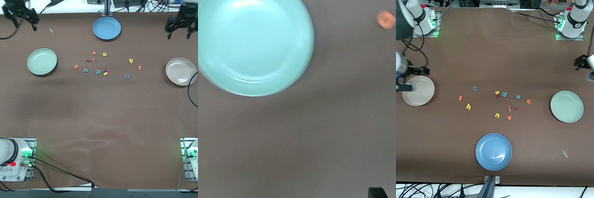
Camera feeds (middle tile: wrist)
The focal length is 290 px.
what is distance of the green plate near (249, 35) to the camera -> About 48.6 centimetres
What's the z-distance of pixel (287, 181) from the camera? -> About 58.9 centimetres
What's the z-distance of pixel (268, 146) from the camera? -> About 56.1 centimetres
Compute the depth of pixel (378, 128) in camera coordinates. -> About 55.4 centimetres
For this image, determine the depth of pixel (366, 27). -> About 49.0 centimetres
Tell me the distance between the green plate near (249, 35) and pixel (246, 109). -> About 13.5 centimetres
